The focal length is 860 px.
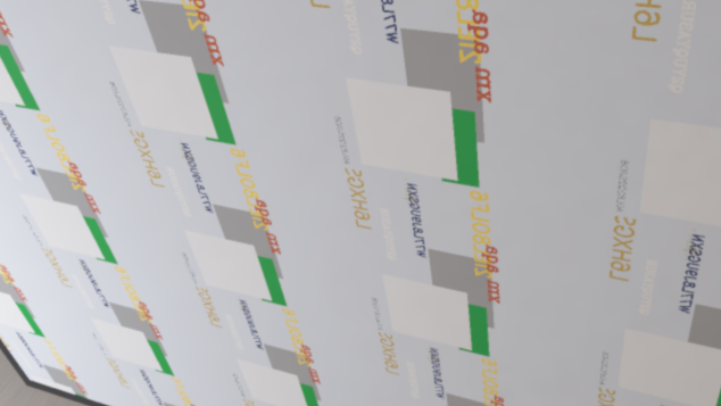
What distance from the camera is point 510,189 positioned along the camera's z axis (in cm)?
25.8

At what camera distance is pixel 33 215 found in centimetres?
38.8

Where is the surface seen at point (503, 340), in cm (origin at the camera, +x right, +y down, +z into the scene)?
(5.2, 5.0, 31.2)

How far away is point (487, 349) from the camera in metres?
0.32

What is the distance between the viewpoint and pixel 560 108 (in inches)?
9.09

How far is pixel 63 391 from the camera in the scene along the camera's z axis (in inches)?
20.83

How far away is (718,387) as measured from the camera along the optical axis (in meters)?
0.28

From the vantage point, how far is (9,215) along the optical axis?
0.40 meters

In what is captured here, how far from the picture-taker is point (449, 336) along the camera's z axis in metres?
0.32

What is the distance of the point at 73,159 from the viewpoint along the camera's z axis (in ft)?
1.13
